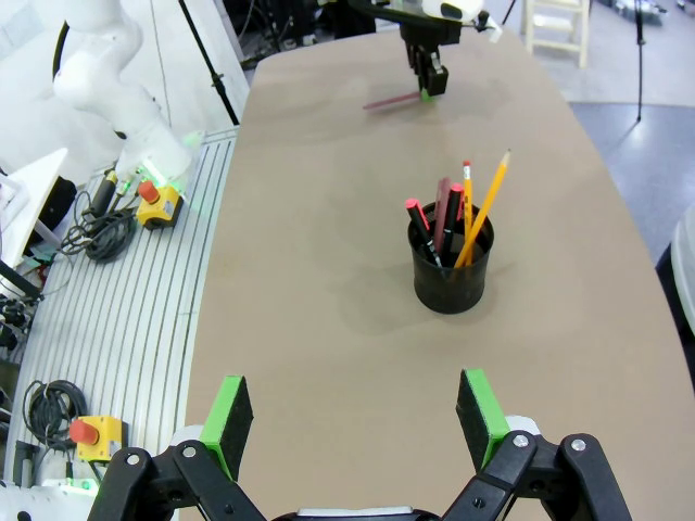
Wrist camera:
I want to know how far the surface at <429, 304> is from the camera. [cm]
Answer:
43.2 centimetres, roughly.
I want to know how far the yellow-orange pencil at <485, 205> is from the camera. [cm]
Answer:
35.1 centimetres, roughly.
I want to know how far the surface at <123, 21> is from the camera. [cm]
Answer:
58.6 centimetres, roughly.
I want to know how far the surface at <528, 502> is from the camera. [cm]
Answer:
30.8 centimetres, roughly.
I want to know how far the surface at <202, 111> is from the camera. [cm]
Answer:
196.8 centimetres, roughly.
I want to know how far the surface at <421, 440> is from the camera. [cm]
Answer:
36.5 centimetres, roughly.
